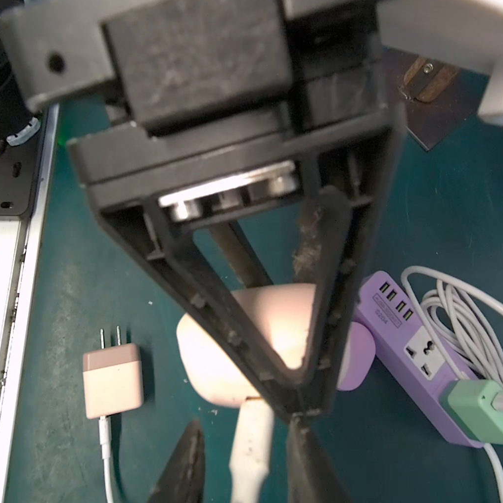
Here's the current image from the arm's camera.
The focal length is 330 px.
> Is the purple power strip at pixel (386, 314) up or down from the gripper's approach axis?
down
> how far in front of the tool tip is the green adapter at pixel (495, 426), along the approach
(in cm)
11.3 centimeters
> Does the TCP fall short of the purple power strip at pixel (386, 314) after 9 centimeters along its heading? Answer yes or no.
yes
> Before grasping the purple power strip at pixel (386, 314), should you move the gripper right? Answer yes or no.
yes
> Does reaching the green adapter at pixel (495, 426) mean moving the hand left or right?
right
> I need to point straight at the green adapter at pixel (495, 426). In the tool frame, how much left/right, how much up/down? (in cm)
19.6 centimeters to the right / 14.0 centimeters down
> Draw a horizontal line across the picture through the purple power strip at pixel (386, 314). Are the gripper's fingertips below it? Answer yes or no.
yes
